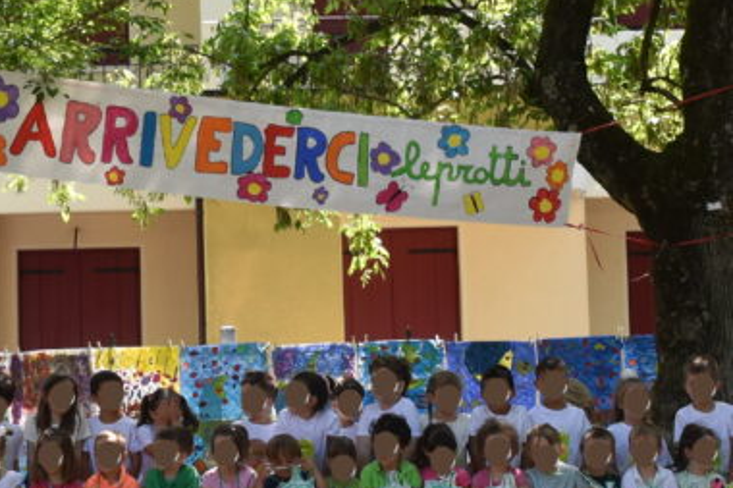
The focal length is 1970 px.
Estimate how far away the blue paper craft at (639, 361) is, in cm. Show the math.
Endpoints: (647, 335), (647, 382)
True size ~ 37.3 cm
Size in the image = 382 - 335 = 47 px
Distance = focal length * true size / size in the image = 1970 * 37.3 / 47 = 1563.4 cm
